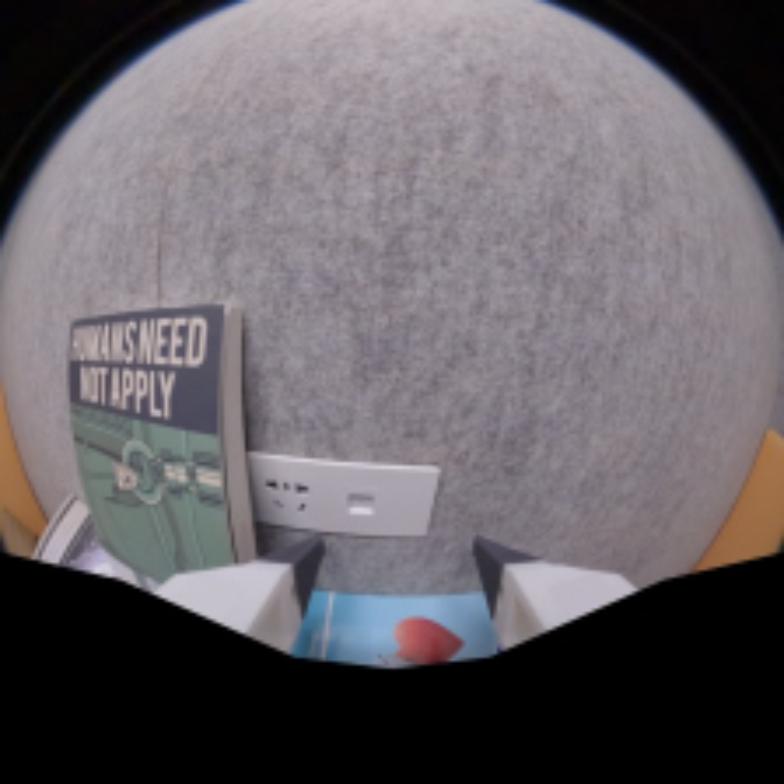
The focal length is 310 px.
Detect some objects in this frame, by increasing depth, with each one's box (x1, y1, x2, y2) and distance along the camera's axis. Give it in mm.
1. white power outlet: [248, 452, 441, 536], 151 mm
2. blue book: [290, 592, 497, 668], 161 mm

